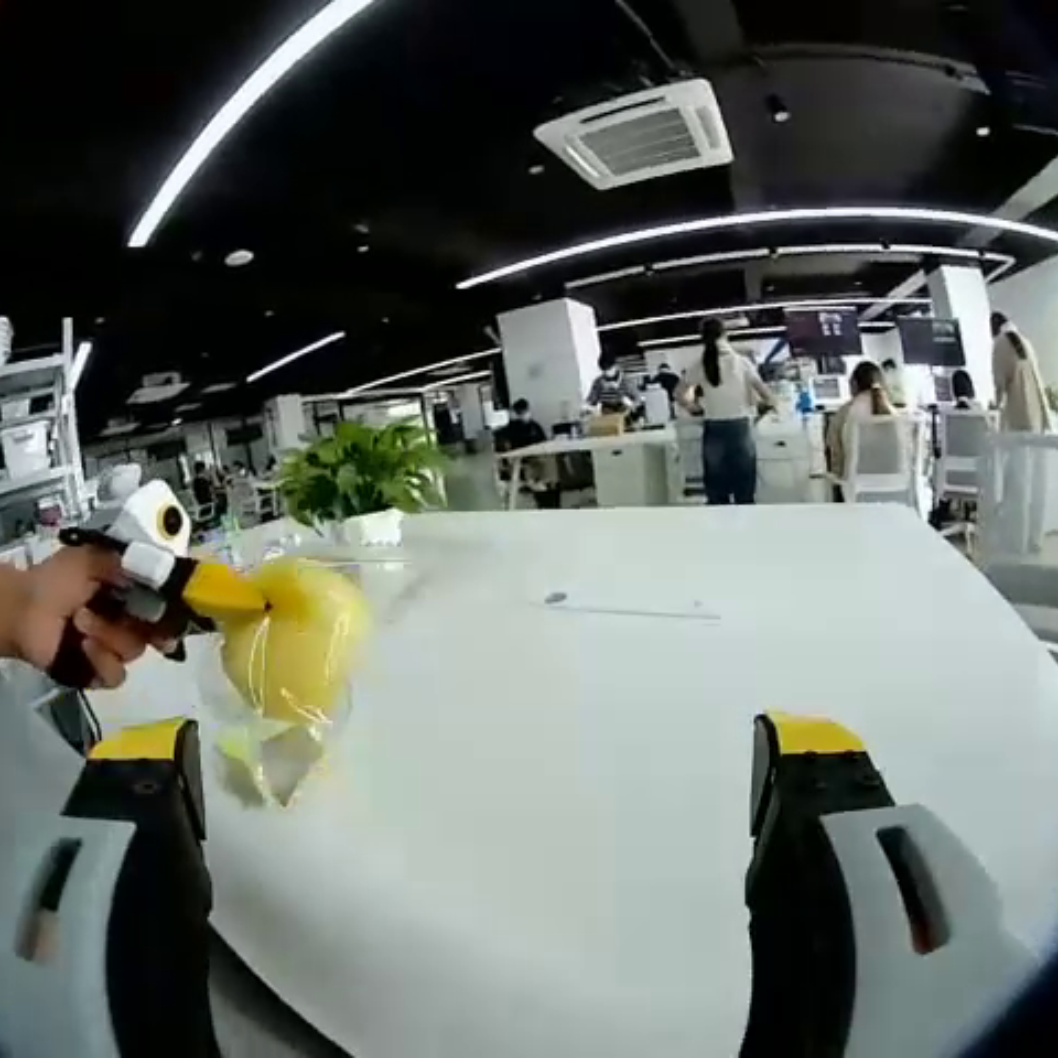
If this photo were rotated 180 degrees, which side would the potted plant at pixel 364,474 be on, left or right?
right
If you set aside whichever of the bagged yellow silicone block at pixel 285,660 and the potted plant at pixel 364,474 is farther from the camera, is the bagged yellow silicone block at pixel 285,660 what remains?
yes
